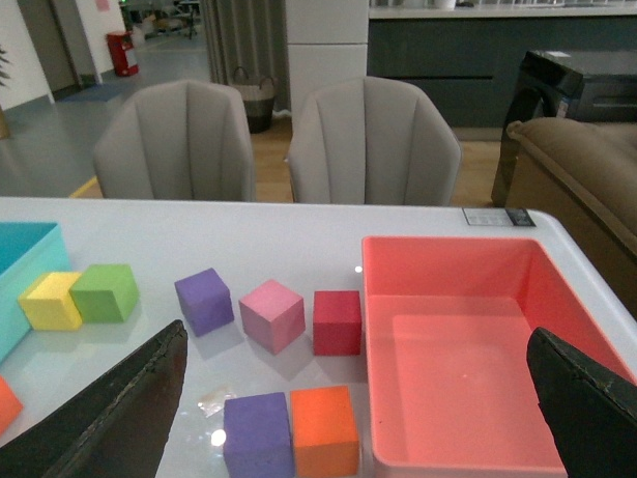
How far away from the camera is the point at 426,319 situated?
0.581 meters

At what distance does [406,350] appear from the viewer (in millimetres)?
535

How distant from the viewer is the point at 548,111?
1.800m

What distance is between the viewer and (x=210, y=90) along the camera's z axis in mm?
1132

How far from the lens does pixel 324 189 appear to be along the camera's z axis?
113.9cm

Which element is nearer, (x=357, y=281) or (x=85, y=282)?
(x=85, y=282)

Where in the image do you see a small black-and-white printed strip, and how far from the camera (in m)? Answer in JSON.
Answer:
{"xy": [498, 215], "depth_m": 0.843}

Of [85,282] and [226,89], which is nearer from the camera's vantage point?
[85,282]

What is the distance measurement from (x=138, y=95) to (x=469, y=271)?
1.037m

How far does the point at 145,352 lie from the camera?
85 millimetres

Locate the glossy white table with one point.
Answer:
(252, 226)

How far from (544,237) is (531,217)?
0.250 feet

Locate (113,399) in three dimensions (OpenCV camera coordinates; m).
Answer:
(-0.036, 0.028, 0.072)

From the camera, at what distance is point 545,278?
1.746ft

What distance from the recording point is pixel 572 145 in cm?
131.0

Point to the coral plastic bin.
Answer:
(447, 243)

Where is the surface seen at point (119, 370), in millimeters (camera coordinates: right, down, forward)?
(-38, 25, 79)

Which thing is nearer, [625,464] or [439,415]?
[625,464]

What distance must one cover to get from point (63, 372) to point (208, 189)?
77.8cm

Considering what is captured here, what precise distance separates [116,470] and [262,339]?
0.482 metres
